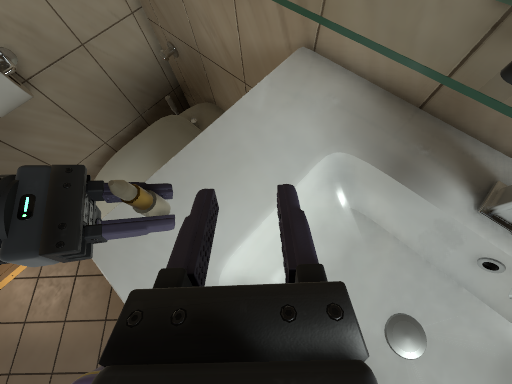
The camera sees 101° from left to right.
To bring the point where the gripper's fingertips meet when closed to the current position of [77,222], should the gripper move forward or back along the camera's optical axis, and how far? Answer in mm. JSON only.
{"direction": "forward", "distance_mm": 22}

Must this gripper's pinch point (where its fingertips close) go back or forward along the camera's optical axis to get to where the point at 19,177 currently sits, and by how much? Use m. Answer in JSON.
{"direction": "forward", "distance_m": 0.020}

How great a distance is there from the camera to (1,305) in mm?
1038

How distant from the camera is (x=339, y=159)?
1.080ft

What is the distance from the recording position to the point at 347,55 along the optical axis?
1.166 feet

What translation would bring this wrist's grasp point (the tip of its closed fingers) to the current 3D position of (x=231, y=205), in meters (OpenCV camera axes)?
(-0.029, 0.016, 0.165)

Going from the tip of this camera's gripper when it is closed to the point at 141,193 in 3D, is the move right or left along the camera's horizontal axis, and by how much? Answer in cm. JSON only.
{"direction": "left", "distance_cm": 8.1}

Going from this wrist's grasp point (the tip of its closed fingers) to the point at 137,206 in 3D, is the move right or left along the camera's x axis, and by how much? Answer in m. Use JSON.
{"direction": "left", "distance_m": 0.086}

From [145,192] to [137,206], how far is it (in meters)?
0.012

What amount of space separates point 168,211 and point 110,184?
0.065 metres

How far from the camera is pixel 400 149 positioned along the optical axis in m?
0.310

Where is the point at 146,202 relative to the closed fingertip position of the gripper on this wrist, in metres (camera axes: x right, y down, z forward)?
(-0.081, 0.005, 0.037)

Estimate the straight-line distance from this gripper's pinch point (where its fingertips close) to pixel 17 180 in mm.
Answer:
163

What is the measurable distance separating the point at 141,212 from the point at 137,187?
25 millimetres

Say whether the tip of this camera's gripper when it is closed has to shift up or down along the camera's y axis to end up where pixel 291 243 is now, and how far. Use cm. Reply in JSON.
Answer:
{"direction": "down", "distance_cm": 1.9}

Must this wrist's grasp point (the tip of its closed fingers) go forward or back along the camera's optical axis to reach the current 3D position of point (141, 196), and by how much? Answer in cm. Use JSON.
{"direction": "forward", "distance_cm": 2.9}

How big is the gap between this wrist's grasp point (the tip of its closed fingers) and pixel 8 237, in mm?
155

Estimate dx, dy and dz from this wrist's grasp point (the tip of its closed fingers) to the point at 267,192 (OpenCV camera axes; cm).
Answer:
(2.2, -0.2, 16.9)

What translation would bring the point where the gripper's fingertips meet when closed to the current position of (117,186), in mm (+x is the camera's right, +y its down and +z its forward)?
(-86, -7, 10)

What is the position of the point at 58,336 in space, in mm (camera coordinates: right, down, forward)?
(-911, 666, 976)
